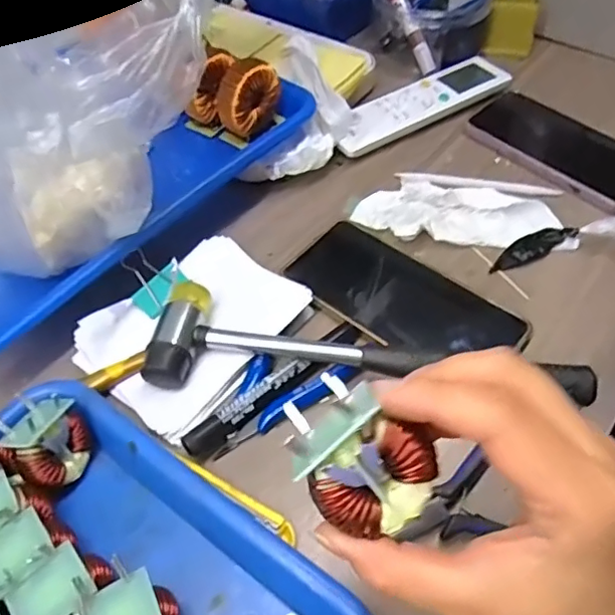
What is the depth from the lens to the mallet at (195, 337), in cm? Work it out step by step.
Opposite edges: (145, 351), (592, 369)
True size across the line of sight ≈ 27.6 cm
Apparent size = √((592 − 145)² + (369 − 351)²) = 447 px
Focal length ≈ 570 px
Depth = focal length × true size / apparent size = 570 × 27.6 / 447 = 35.2 cm
